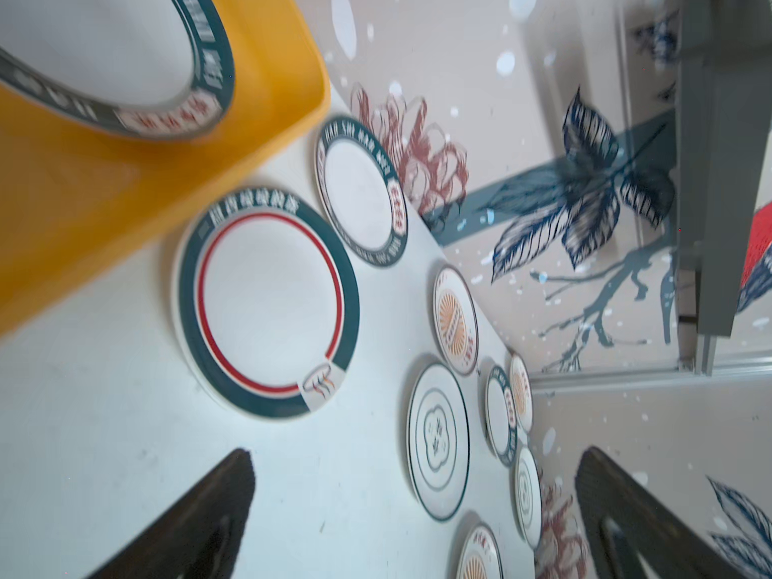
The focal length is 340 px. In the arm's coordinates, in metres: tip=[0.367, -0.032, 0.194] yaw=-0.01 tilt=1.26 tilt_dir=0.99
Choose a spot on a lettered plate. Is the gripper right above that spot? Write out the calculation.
Lettered plate: at (266, 291)
Going straight down, the gripper lands at: (101, 461)
Error right in the picture ≈ 0.075 m
Error up in the picture ≈ 0.118 m
Picture right, in the arm's axes = (cos(yaw), sin(yaw)) = (cos(-0.01), sin(-0.01)) = (1.000, -0.010)
Picture up, in the arm's axes = (-sin(yaw), cos(yaw)) = (0.010, 1.000)
Move = error right * picture right + error up * picture up = 0.075 * (1.000, -0.010) + 0.118 * (0.010, 1.000) = (0.076, 0.117) m
New position = tip + move = (0.367, -0.032) + (0.076, 0.117) = (0.443, 0.085) m
Length of the move = sqrt(0.076^2 + 0.117^2) = 0.140 m
Lined up (within 0.02 m)? 0.140 >= 0.02, so no
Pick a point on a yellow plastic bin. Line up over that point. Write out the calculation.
Yellow plastic bin: at (55, 194)
Going straight down, the gripper lands at: (101, 461)
Error right in the picture ≈ -0.062 m
Error up in the picture ≈ 0.116 m
Picture right, in the arm's axes = (cos(yaw), sin(yaw)) = (cos(-0.01), sin(-0.01)) = (1.000, -0.010)
Picture up, in the arm's axes = (-sin(yaw), cos(yaw)) = (0.010, 1.000)
Move = error right * picture right + error up * picture up = -0.062 * (1.000, -0.010) + 0.116 * (0.010, 1.000) = (-0.061, 0.117) m
New position = tip + move = (0.367, -0.032) + (-0.061, 0.117) = (0.306, 0.085) m
Length of the move = sqrt((-0.061)^2 + 0.117^2) = 0.132 m
Lined up already (within 0.02 m)? 0.132 >= 0.02, so no
